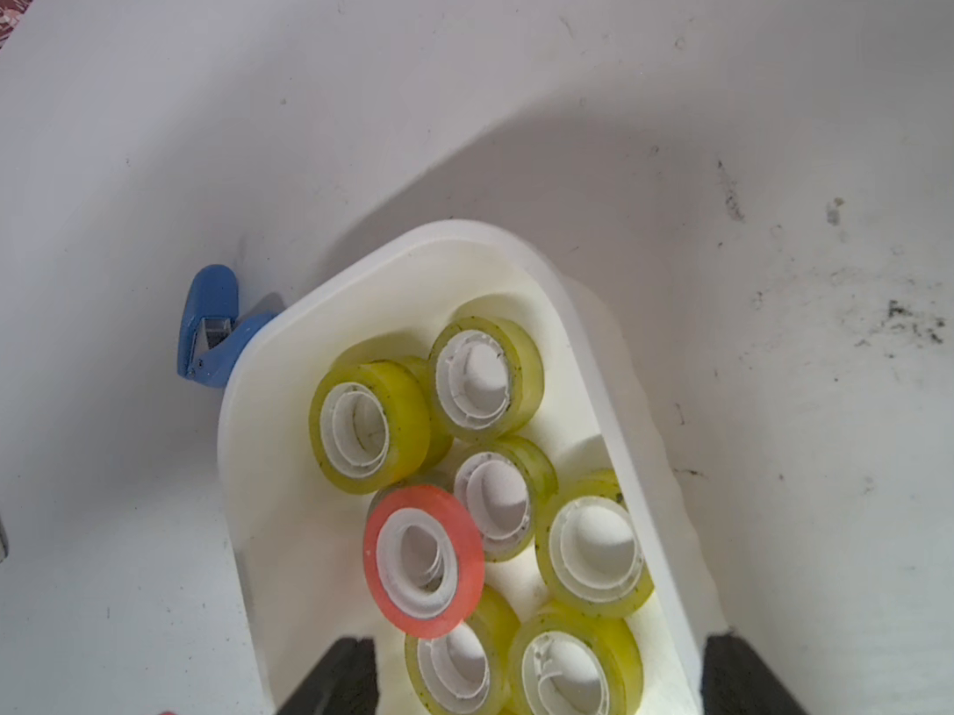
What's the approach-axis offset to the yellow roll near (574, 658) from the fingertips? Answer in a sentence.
In the gripper's forward direction, the gap from the tips to the yellow roll near (574, 658) measures 3.4 in.
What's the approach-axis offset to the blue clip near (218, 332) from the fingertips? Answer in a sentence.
In the gripper's forward direction, the gap from the tips to the blue clip near (218, 332) measures 8.6 in.
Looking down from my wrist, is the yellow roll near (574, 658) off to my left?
nope
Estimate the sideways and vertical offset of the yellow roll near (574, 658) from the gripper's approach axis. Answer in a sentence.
To center the yellow roll near (574, 658) on the tool axis, the gripper moves 0.6 in to the right and 4.6 in down.
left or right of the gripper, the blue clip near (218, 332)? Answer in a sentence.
With the gripper as reference, the blue clip near (218, 332) sits to the left.
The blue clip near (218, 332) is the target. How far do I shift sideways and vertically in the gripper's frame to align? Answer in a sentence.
The in-plane displacement from the gripper axis to the blue clip near (218, 332) amounts to 6.7 in to the left and 2.2 in down.
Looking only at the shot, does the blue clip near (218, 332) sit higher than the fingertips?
Yep.
